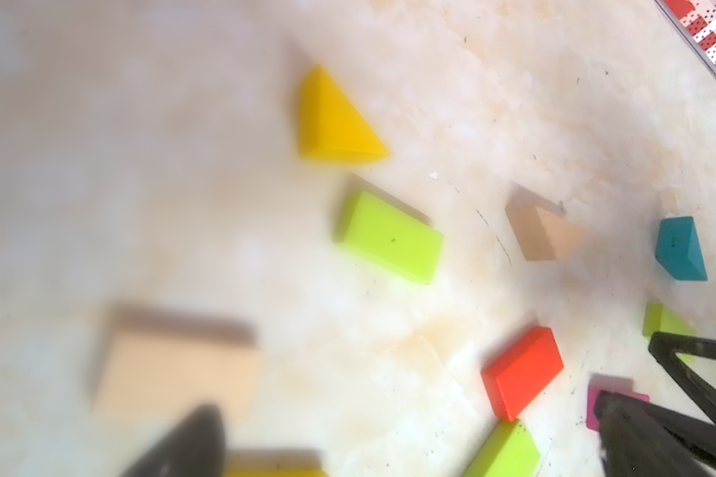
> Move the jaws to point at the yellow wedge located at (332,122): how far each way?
Left by 40mm, up by 15mm
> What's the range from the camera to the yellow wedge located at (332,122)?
218mm
